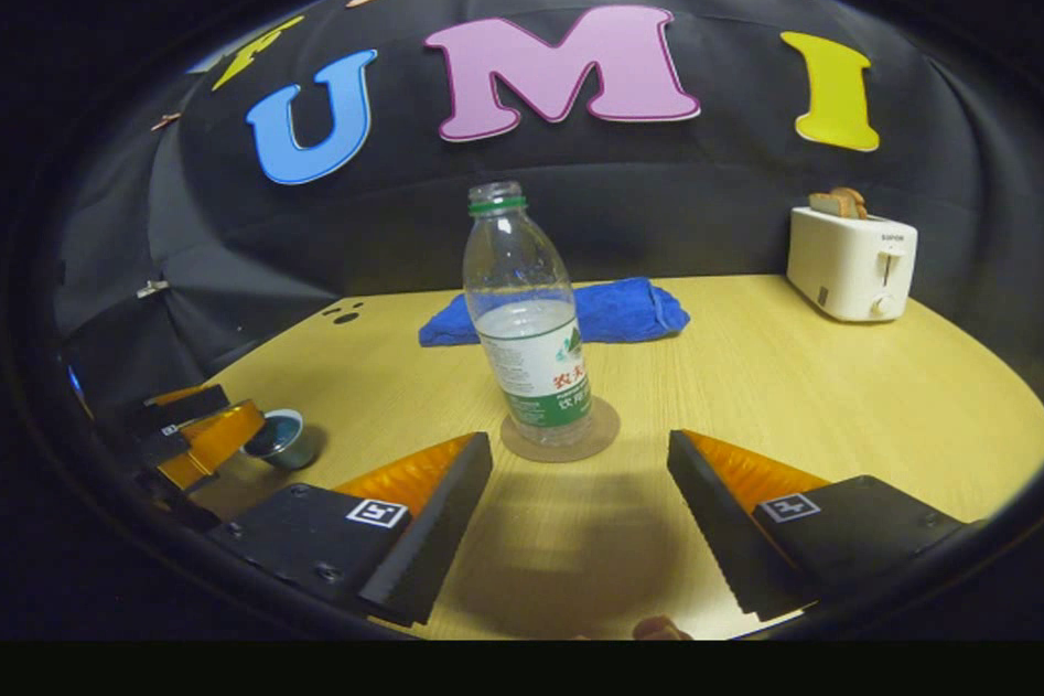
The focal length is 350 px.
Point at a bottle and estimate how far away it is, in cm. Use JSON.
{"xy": [516, 277], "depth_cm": 19.3}
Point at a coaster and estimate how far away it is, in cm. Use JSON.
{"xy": [590, 445], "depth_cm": 25.7}
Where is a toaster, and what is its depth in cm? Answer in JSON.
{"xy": [850, 252], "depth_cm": 32.1}
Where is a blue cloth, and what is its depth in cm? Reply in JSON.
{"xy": [630, 310], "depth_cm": 44.7}
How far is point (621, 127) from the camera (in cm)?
42.8
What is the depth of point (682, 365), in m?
0.348
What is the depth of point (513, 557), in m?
0.164
